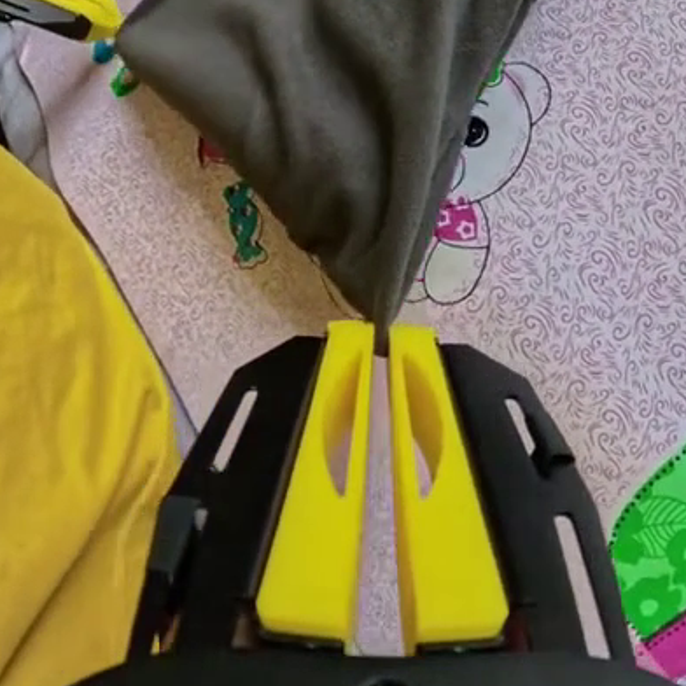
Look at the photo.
<question>Estimate the distance between the camera and point 637,592.
A: 10.7 centimeters
B: 19.5 centimeters</question>
<answer>B</answer>
<question>Estimate the distance between the camera and point 525,91.
A: 10.7 centimeters
B: 22.1 centimeters</question>
<answer>B</answer>
<question>Estimate the distance between the camera and point 679,261.
A: 29.6 centimeters
B: 19.3 centimeters</question>
<answer>B</answer>
<question>Estimate the distance between the camera and point 214,317.
A: 7.7 centimeters
B: 15.2 centimeters
C: 30.0 centimeters</question>
<answer>C</answer>
<question>Estimate the distance between the camera and point 231,259.
A: 12.4 centimeters
B: 29.4 centimeters
C: 8.0 centimeters
D: 19.1 centimeters</question>
<answer>B</answer>
<question>Estimate the distance between the camera and point 483,245.
A: 22.9 centimeters
B: 36.5 centimeters
C: 58.1 centimeters</question>
<answer>A</answer>
<question>What distance separates point 508,301 from the camera?
A: 10.7 centimeters
B: 22.4 centimeters
C: 5.1 centimeters</question>
<answer>B</answer>
<question>how far between point 483,245 and point 637,592
A: 38.2 centimeters
B: 155.7 centimeters
C: 18.9 centimeters
D: 77.1 centimeters</question>
<answer>C</answer>
